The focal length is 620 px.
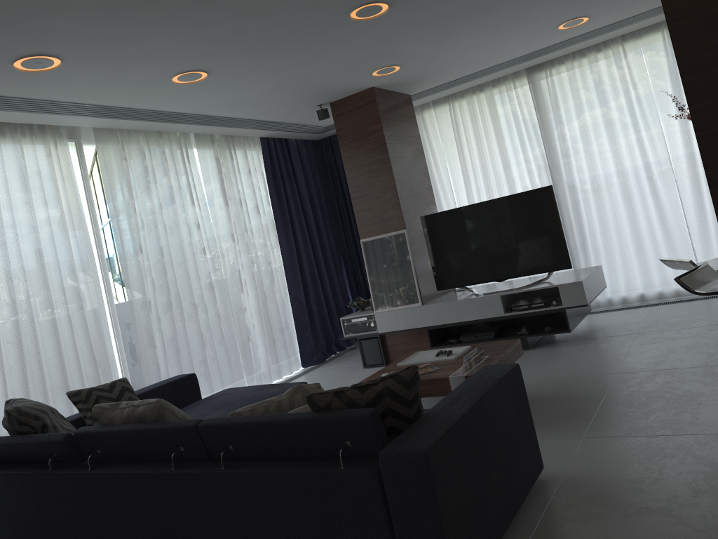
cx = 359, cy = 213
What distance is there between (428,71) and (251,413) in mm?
3921

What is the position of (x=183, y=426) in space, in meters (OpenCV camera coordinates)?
(-0.71, 0.85, 2.49)

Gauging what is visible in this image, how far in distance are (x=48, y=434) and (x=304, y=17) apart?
8.59 feet

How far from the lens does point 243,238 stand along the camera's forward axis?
6.27 meters

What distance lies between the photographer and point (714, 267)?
127 inches

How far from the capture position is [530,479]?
8.28 feet

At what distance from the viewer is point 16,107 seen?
4.12m

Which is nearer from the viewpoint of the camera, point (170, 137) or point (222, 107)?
point (222, 107)

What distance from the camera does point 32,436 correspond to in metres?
2.99

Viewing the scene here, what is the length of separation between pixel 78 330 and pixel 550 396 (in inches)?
133

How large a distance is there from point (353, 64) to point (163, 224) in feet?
7.17

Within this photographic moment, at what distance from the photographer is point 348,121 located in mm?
5867

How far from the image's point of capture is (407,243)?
221 inches

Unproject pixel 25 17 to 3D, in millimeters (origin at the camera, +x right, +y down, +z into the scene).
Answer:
(-1582, -934, 2938)

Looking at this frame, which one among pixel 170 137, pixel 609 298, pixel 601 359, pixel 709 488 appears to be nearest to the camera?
pixel 709 488

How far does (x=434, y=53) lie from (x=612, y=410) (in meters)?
3.06

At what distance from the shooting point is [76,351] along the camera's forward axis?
456 centimetres

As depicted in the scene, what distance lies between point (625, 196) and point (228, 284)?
393 cm

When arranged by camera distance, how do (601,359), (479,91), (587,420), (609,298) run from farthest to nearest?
(479,91) > (609,298) > (601,359) > (587,420)

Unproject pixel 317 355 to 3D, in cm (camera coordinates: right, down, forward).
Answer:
(-47, 157, 691)

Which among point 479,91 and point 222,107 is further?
point 479,91

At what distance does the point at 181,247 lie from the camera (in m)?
5.53

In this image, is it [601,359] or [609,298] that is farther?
[609,298]
